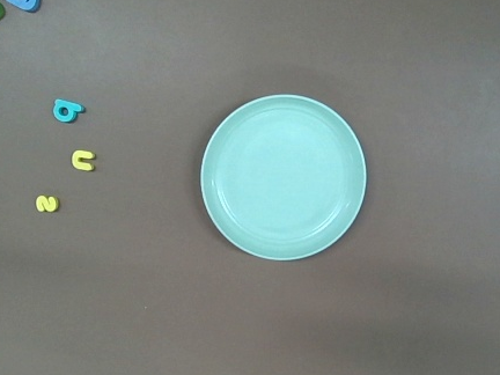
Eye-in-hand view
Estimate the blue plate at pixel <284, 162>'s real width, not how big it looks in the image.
199 mm
